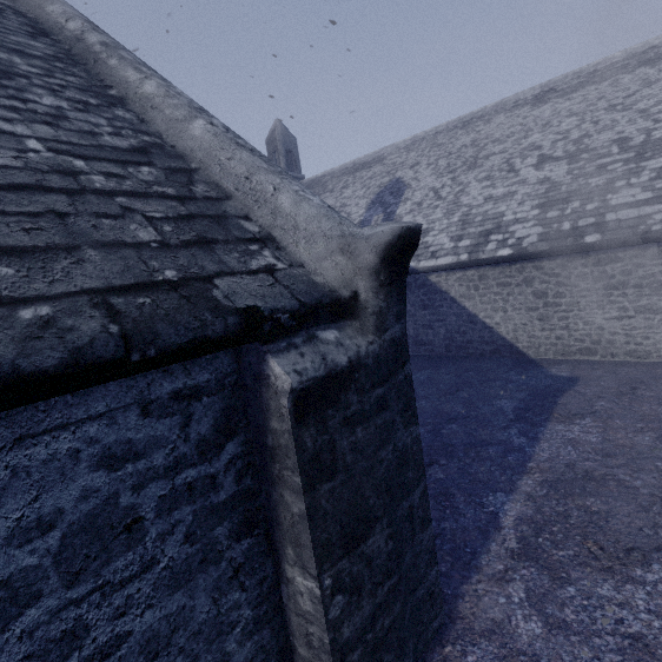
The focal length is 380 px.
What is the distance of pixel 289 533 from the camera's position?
87.6 inches

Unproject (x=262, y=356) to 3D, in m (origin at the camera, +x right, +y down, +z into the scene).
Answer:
(-0.38, 0.14, 2.13)

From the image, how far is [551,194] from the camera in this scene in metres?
10.3

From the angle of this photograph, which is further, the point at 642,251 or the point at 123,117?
the point at 642,251

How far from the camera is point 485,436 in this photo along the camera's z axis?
6298 millimetres

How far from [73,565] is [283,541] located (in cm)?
106

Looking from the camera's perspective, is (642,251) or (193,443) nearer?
(193,443)

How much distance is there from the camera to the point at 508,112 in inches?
570

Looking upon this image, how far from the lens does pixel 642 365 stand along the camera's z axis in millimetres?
8324

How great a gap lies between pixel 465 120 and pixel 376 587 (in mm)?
18120

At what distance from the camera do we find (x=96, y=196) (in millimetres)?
2296

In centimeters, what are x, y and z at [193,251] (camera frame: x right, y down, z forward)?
(-82, -48, 228)

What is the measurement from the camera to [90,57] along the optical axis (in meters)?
3.96

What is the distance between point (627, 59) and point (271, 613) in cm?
1780

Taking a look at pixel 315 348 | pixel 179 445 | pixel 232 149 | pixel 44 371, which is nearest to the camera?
pixel 44 371

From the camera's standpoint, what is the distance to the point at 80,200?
7.22ft

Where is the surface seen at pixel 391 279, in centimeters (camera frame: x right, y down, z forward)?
(43, -36, 261)

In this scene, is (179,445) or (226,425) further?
(226,425)

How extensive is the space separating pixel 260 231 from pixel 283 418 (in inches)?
56.9

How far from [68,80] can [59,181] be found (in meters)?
2.00

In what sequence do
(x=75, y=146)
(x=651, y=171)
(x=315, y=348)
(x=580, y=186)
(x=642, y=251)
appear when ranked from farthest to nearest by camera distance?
(x=580, y=186) > (x=651, y=171) > (x=642, y=251) > (x=75, y=146) > (x=315, y=348)

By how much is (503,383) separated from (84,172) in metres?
8.65

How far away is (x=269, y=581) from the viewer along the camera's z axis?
231 cm
